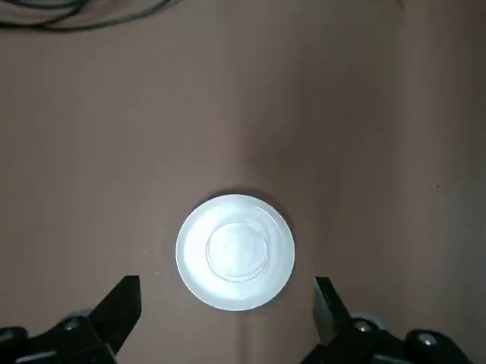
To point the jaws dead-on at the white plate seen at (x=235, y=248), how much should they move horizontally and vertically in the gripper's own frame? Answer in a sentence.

To center the white plate seen at (x=235, y=248) on the tool axis, the gripper moves 1.1 cm to the left and 8.9 cm down.

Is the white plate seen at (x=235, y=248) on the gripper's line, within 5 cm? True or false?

false

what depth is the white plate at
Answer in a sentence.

The distance from the camera to the white plate is 47.4 cm.

